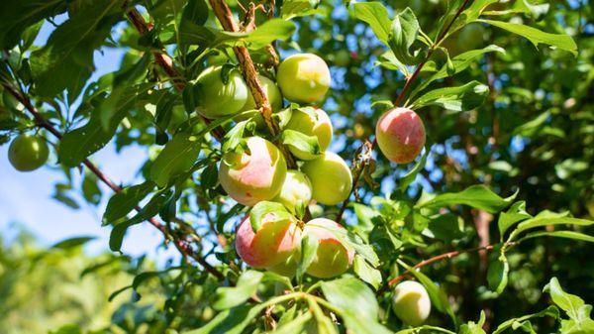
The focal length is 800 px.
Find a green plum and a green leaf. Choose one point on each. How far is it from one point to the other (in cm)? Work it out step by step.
Green plum: at (303, 78), depth ≈ 59.3 cm
Green leaf: at (538, 36), depth ≈ 59.3 cm
Difference in the image plane ≈ 17.7 cm
Depth difference = 59.3 − 59.3 = 0.0 cm
Distance = √(difference in the image plane² + depth difference²) = √(17.7² + 0.0²) = 17.7 cm
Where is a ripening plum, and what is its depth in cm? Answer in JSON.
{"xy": [253, 172], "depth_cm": 55.0}
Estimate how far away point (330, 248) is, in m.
0.564
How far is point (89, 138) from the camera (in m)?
0.580
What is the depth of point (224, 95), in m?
0.558
